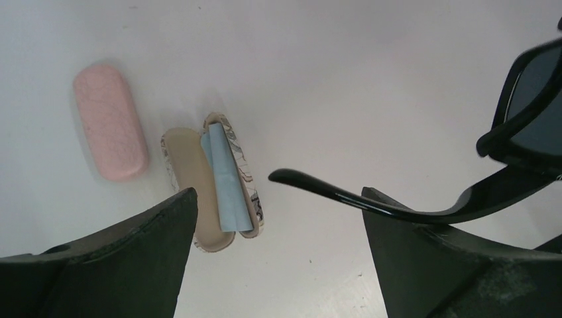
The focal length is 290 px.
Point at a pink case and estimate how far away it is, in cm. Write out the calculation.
Pixel: (104, 99)
Edges: (93, 66), (127, 179)
Size in pixels = √((127 − 93)² + (179 − 66)²) = 118 px
Physical size ≈ 15.7 cm
Depth = focal length × physical size / size in pixels = 290 × 15.7 / 118 = 38.6 cm
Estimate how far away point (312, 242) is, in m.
0.365
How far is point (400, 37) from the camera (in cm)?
40.0
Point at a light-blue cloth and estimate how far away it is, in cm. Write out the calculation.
Pixel: (232, 209)
Edges: (210, 125), (238, 231)
Size in pixels = √((238 − 210)² + (231 − 125)²) = 110 px
Physical size ≈ 13.8 cm
Depth = focal length × physical size / size in pixels = 290 × 13.8 / 110 = 36.4 cm
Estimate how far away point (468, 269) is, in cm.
6.5
